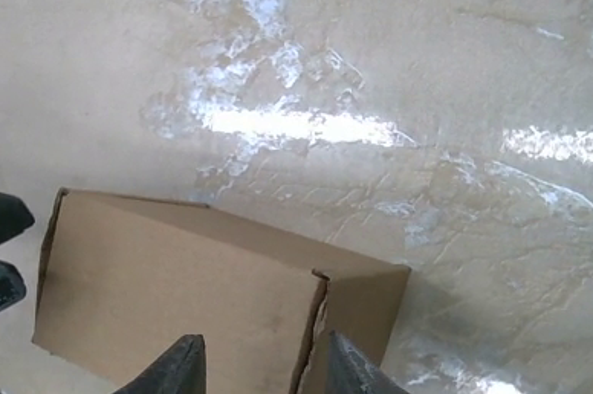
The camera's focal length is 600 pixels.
would 0.07 metres of forward travel leave the gripper short of the box at <141, 274>
[A] No
[B] Yes
A
The gripper must shift which way to line up with the box at <141, 274>, left or right?
[A] right
[B] left
B
